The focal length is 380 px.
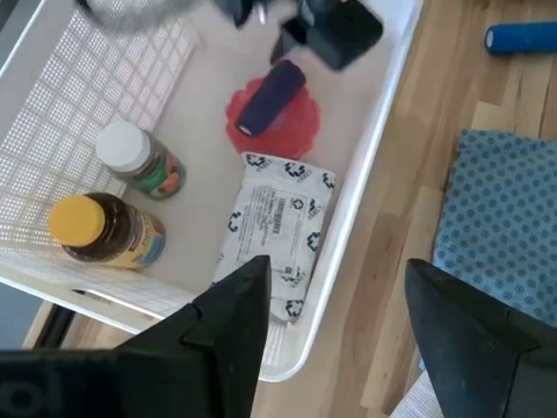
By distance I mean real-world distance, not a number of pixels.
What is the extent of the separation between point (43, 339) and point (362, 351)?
1.248 ft

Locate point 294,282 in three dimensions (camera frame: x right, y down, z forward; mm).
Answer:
(19, 82, 419)

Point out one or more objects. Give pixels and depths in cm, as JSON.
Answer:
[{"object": "yellow cap", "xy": [76, 221], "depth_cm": 36.2}, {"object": "white printed packet", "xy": [276, 233], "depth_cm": 42.9}, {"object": "white cap", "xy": [140, 161], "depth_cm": 40.2}]

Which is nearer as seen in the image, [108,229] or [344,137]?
[108,229]

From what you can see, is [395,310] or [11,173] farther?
[395,310]

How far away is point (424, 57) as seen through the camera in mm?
521

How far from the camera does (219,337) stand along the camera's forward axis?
6.3cm

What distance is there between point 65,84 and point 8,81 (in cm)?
5.4

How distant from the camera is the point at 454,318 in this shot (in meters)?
0.074

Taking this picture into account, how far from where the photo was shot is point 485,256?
419 millimetres

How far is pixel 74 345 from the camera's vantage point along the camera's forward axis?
470mm

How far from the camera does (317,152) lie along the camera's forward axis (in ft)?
1.616

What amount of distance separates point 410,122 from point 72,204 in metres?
0.410

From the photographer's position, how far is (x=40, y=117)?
1.151 ft

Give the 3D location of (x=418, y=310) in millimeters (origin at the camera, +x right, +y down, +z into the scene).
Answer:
(36, 26, 94)

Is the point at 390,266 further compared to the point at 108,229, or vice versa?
the point at 390,266

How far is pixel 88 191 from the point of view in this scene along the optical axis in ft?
1.422

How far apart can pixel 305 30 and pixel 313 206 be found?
0.201 m
